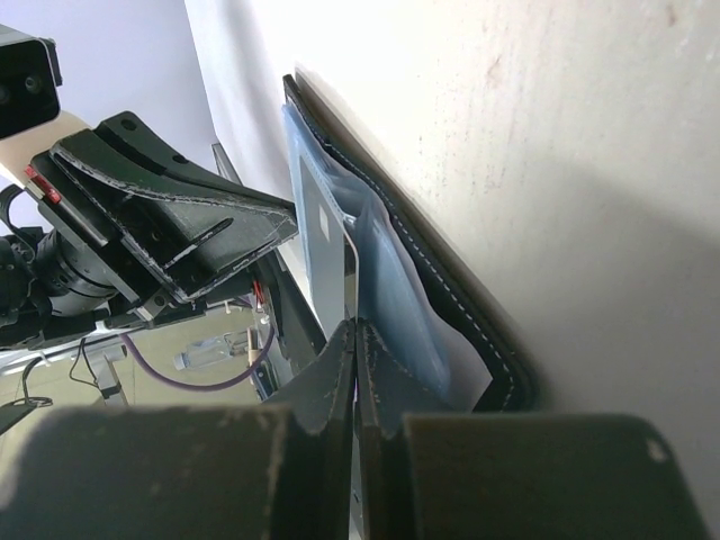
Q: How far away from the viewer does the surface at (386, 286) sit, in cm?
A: 12.3
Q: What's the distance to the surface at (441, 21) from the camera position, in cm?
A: 8.5
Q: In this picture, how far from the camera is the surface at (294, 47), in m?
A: 0.177
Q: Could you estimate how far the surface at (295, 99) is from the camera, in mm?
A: 169
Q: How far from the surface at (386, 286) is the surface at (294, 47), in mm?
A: 115
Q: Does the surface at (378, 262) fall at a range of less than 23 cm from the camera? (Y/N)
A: Y
